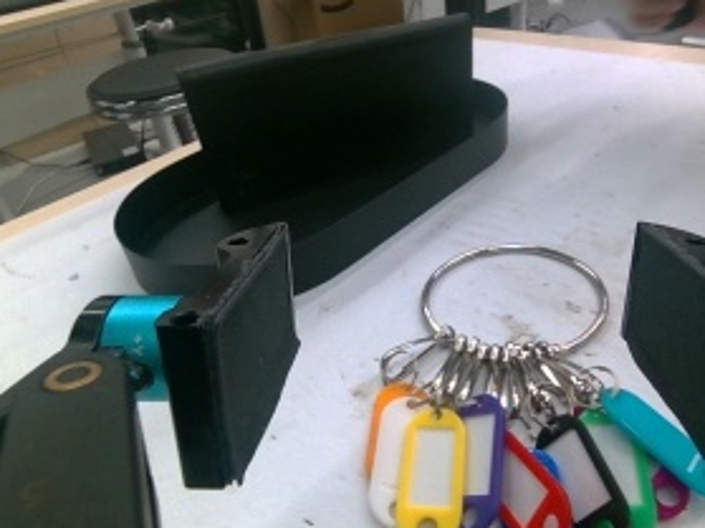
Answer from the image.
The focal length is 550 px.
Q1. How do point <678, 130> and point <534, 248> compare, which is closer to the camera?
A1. point <534, 248>

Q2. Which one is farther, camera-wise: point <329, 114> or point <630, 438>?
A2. point <329, 114>

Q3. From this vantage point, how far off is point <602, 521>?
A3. about 6.3 inches

